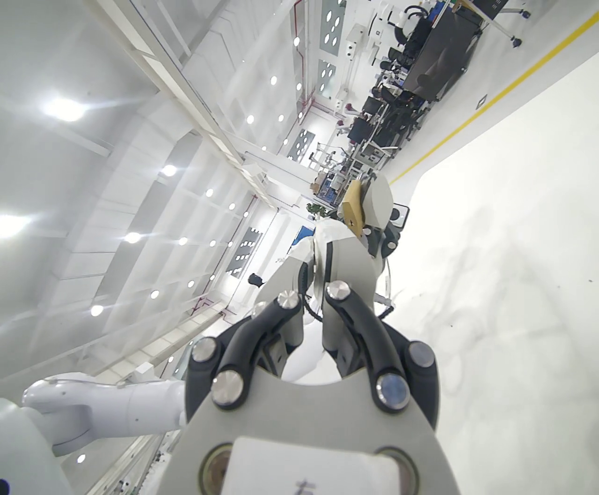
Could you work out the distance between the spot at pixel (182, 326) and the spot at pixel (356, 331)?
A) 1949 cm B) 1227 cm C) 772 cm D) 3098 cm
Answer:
C)
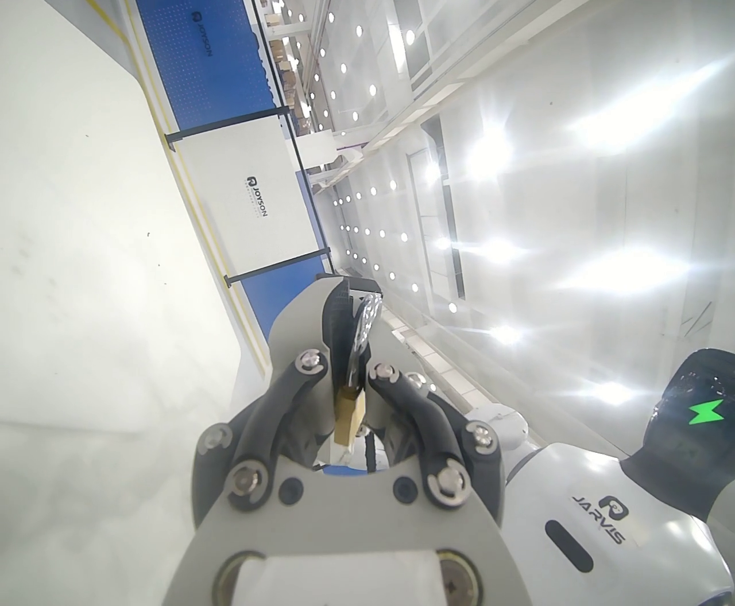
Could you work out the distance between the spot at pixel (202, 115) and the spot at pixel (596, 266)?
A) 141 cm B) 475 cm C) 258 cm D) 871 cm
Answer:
B)
